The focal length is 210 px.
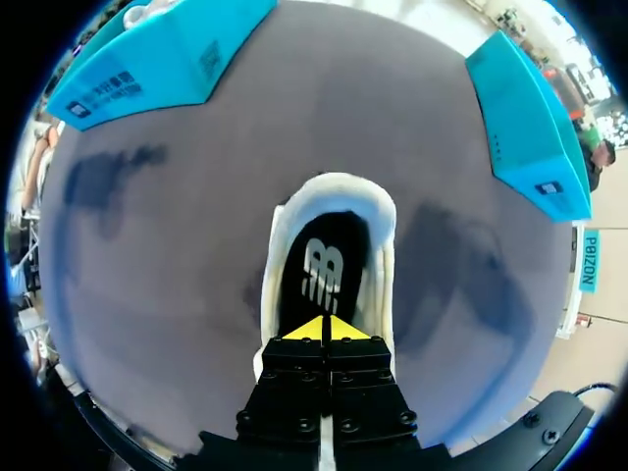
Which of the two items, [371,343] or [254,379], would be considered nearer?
[371,343]

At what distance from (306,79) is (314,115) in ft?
0.190

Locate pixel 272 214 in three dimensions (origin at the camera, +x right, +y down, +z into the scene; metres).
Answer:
(-0.052, -0.025, 0.186)

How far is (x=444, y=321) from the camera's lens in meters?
0.218

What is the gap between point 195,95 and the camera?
0.153 m

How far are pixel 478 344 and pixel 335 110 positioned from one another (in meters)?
0.388

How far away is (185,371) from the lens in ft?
0.556

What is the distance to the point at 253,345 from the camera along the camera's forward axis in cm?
18.4

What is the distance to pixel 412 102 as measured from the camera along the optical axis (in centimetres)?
21.2

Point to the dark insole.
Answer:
(321, 264)

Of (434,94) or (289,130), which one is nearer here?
(289,130)

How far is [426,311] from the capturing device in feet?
0.700

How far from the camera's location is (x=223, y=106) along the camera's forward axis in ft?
0.574

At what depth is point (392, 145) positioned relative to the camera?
205 millimetres

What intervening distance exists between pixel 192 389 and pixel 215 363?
0.071 metres

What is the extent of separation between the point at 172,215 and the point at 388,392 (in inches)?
9.03

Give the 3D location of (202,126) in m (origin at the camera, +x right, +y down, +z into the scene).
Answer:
(-0.139, -0.128, 0.172)

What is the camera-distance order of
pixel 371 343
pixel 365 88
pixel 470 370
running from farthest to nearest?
pixel 470 370
pixel 365 88
pixel 371 343
